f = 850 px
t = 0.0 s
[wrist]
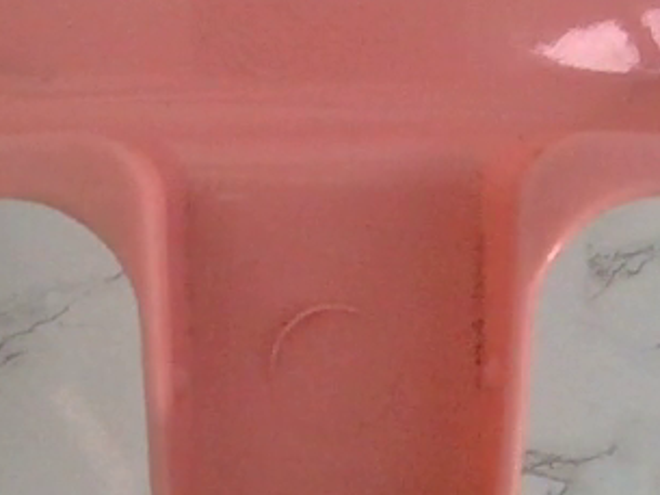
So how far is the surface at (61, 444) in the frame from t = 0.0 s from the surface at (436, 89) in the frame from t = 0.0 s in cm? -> 22.1 cm
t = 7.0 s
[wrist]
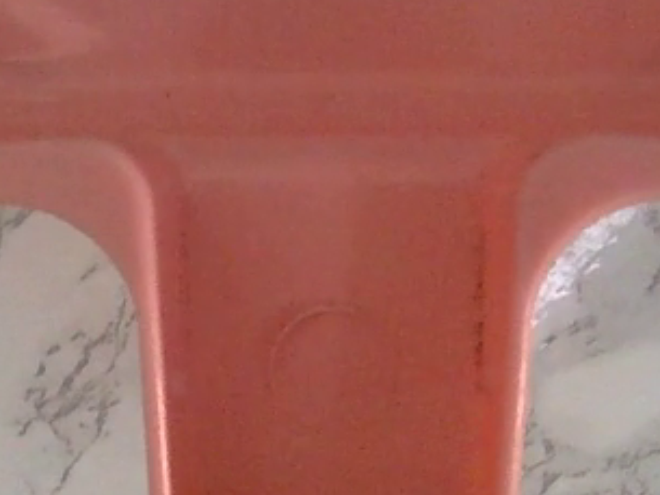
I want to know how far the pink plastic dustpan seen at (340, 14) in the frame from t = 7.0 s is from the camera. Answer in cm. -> 9.1 cm
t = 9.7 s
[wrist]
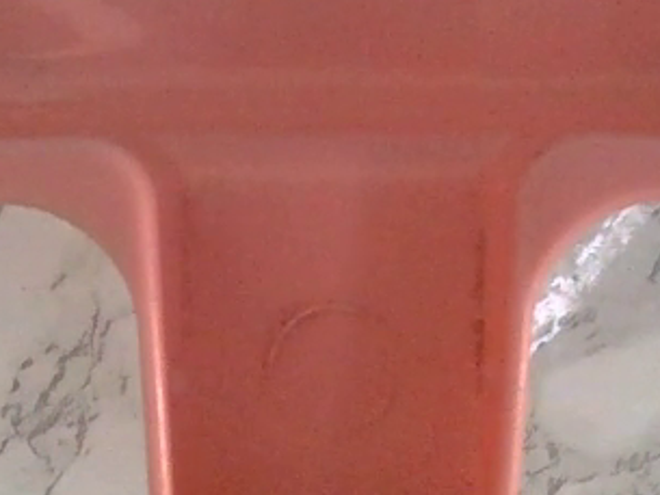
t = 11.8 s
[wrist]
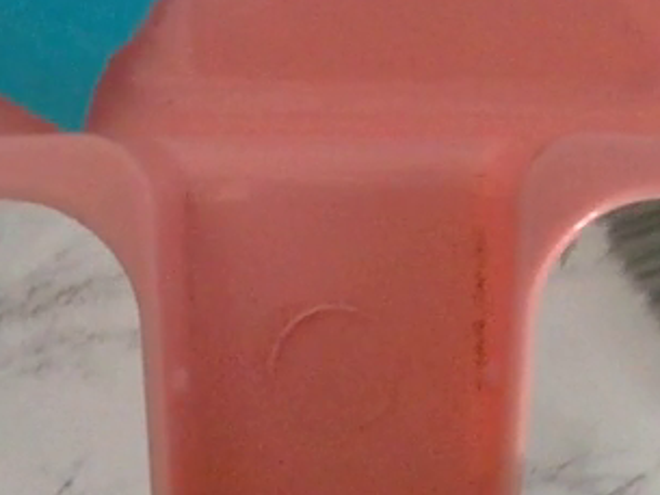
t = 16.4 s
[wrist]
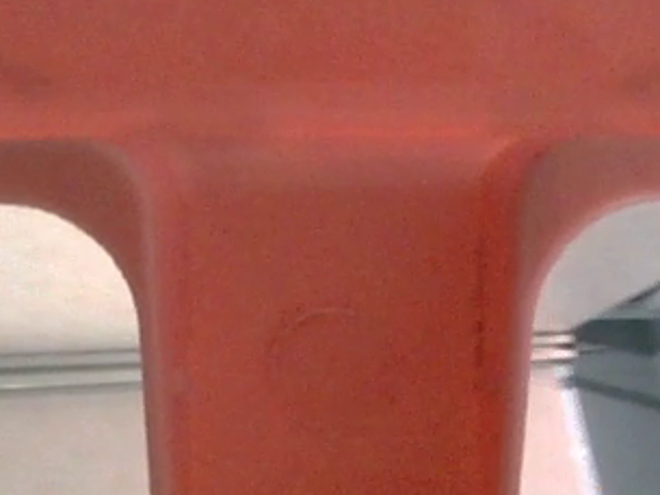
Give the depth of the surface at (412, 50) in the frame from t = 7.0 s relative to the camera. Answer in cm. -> 9.1 cm
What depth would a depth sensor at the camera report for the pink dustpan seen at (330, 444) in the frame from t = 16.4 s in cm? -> 6.3 cm
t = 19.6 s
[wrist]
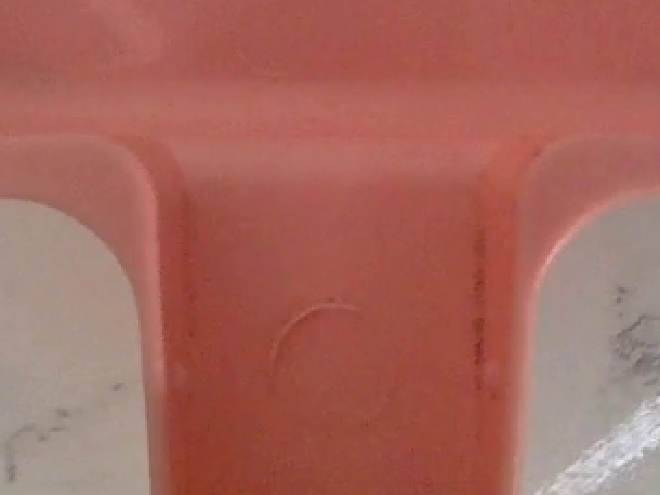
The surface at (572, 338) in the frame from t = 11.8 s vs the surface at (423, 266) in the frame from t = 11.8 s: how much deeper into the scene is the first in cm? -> 32.1 cm
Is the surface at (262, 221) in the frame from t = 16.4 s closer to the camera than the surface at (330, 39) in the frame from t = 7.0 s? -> Yep
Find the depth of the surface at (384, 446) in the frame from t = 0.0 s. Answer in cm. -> 6.0 cm
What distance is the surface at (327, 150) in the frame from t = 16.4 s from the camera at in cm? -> 6.1 cm
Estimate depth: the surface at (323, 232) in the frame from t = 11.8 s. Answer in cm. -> 5.9 cm
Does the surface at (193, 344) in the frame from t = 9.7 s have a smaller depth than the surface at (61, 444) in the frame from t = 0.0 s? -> Yep
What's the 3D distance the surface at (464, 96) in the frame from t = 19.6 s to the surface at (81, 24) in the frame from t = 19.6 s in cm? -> 4.0 cm
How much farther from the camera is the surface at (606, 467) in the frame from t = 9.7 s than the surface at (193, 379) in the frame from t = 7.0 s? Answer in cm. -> 7.1 cm
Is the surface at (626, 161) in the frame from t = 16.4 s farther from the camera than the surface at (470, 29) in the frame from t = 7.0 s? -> Nope
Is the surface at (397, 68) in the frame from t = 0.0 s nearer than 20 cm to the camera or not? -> Yep
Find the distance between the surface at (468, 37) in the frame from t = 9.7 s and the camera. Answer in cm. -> 9.2 cm
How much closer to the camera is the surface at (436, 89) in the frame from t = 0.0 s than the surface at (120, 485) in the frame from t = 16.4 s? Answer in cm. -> 72.3 cm
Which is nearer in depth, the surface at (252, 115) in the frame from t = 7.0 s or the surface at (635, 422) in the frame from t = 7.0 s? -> The surface at (252, 115) in the frame from t = 7.0 s
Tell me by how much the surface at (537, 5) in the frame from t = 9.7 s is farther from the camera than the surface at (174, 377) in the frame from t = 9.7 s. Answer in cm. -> 3.0 cm
